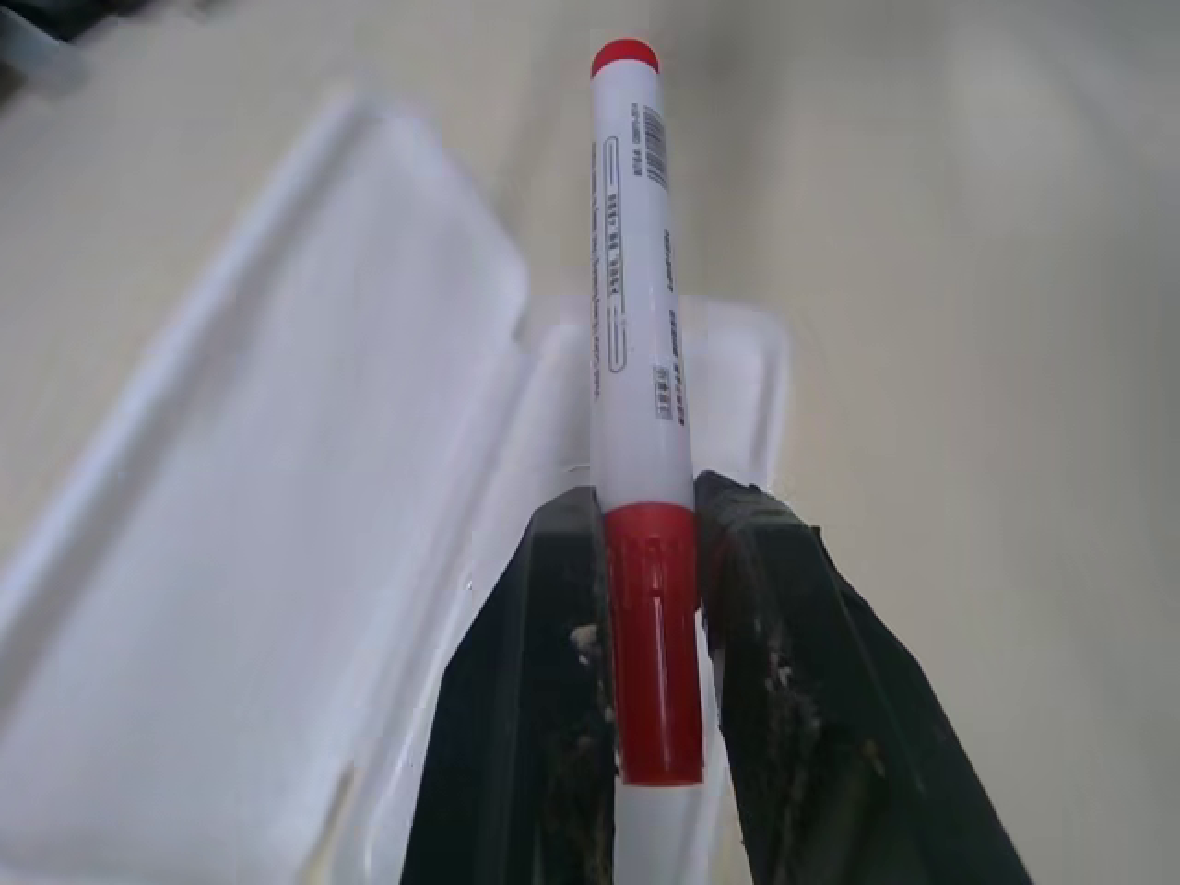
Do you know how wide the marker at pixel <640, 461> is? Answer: 1.4cm wide.
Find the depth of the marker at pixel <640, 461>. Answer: 9.9cm from the camera.
